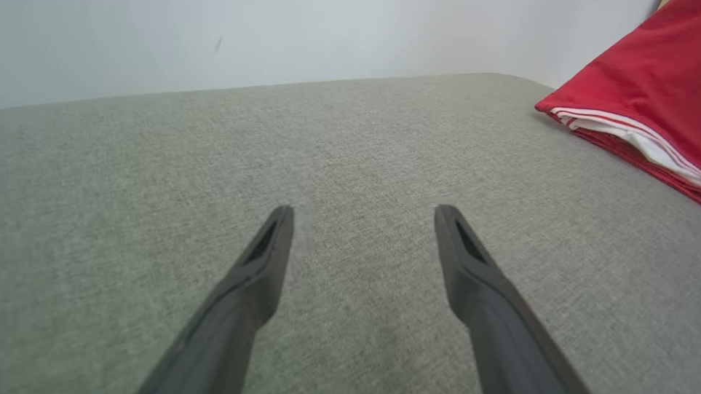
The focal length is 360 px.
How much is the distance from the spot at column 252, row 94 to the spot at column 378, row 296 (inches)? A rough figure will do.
9 inches
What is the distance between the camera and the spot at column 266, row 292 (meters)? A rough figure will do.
0.08 meters
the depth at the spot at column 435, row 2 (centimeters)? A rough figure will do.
57 centimeters
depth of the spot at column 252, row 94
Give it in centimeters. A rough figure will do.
30 centimeters
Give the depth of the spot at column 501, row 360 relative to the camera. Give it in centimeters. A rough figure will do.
6 centimeters
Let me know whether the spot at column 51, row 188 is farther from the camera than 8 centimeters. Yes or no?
Yes
